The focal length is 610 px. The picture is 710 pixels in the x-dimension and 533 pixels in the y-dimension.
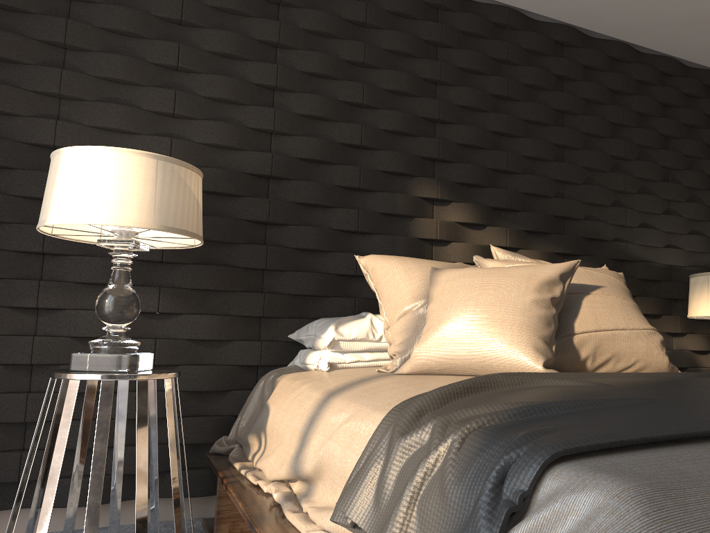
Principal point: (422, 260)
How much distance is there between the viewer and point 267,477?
6.01ft

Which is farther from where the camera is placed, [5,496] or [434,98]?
[434,98]

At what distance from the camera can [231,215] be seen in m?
2.53

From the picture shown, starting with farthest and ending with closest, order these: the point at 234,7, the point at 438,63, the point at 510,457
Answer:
1. the point at 438,63
2. the point at 234,7
3. the point at 510,457

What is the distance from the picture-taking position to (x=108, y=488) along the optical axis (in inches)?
87.5

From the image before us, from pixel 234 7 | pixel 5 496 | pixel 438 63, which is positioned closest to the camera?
pixel 5 496

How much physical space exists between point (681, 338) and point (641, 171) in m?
1.01

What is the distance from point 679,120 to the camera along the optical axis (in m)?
3.78

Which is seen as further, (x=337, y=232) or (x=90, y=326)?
(x=337, y=232)

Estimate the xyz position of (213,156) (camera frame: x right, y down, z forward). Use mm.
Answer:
(-866, -431, 2530)

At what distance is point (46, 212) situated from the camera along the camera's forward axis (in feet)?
5.64

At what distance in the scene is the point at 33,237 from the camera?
220 cm

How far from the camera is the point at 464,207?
3.00m

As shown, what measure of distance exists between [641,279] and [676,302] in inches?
12.3

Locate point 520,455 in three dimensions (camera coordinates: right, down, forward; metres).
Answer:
(0.14, 0.28, 0.86)

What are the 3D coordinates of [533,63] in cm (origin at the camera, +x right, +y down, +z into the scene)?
(61, -107, 333)

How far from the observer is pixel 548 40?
335 centimetres

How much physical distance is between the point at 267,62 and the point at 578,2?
1.67m

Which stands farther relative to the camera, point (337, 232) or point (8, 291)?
point (337, 232)

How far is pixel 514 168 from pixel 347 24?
1.08m

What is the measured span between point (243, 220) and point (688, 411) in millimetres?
1985

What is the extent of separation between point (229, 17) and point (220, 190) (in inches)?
30.4

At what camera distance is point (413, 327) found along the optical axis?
2.05 metres
